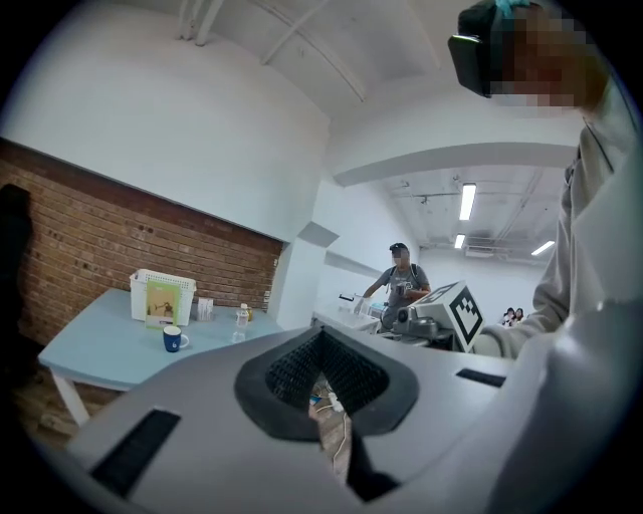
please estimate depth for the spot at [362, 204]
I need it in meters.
About 2.14 meters

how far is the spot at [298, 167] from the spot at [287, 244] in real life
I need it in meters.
About 0.76 meters

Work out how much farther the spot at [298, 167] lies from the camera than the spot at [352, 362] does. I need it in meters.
About 1.26 meters

